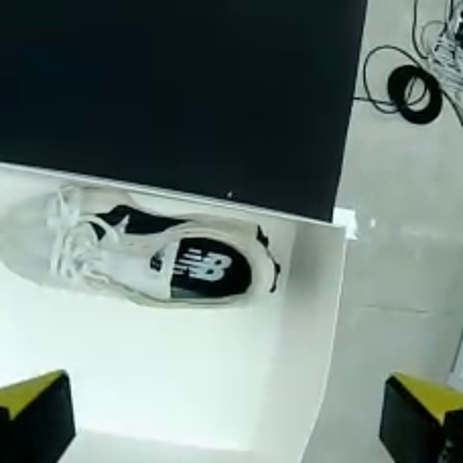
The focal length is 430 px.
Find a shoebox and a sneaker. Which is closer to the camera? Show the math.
Shoebox: pixel (197, 401), depth ≈ 48.1 cm
Sneaker: pixel (84, 238), depth ≈ 38.3 cm
Comparison: 38.3 < 48.1
Closer to the camera: sneaker
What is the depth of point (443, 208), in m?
1.303
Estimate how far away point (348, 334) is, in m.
1.303
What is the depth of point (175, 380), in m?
0.477
